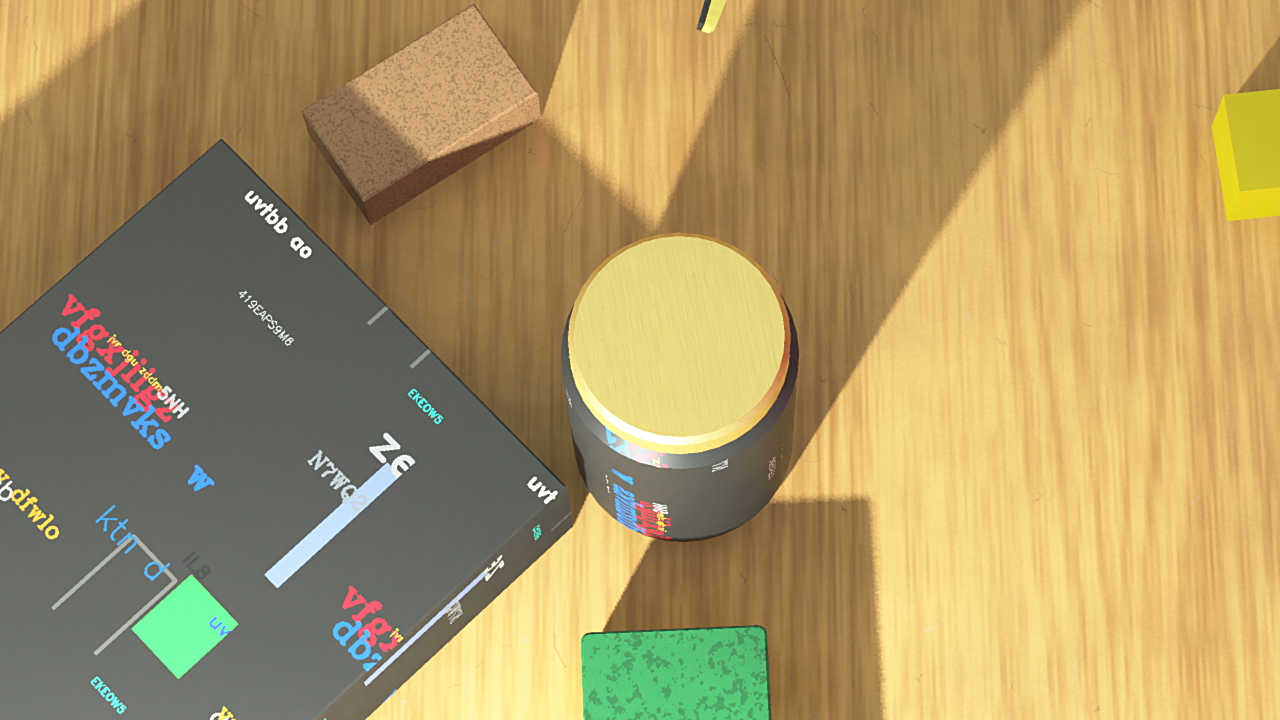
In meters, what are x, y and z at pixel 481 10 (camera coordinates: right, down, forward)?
(-0.061, -0.133, 1.297)

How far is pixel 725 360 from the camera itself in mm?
1122

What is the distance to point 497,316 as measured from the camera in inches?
49.63

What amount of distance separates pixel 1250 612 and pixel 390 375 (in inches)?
12.60

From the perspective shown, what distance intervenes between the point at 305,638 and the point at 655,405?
153mm

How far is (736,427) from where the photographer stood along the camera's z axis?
3.662ft

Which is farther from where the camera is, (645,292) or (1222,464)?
(1222,464)

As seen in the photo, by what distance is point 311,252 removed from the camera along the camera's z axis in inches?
47.61

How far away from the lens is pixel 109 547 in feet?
3.868

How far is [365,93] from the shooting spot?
1259 millimetres

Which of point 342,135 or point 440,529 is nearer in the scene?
point 440,529

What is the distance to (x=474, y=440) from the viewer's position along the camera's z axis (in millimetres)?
1187

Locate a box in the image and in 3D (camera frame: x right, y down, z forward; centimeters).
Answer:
(422,114), at (-8.0, -9.1, 125.6)

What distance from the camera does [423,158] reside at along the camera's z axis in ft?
4.104

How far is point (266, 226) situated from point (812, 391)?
0.685 ft

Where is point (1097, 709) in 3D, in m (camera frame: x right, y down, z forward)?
(0.163, 0.125, 1.212)

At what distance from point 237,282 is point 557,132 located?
14.7cm

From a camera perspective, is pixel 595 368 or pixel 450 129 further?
pixel 450 129
